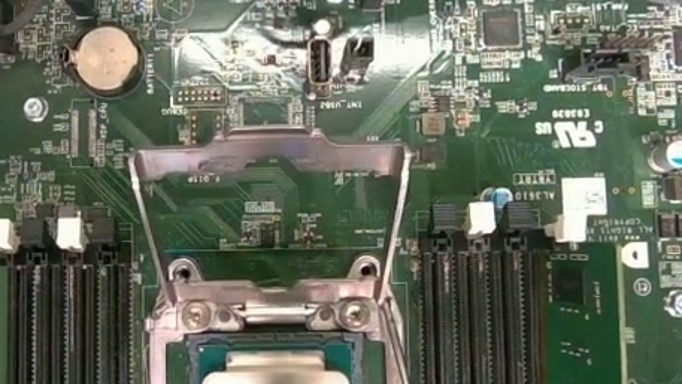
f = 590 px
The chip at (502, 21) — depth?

approx. 18.3 centimeters

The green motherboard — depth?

approx. 16.7 centimeters

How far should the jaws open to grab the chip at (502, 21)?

approx. 1.2 centimeters

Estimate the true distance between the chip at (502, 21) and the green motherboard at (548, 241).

approx. 7.0 centimeters

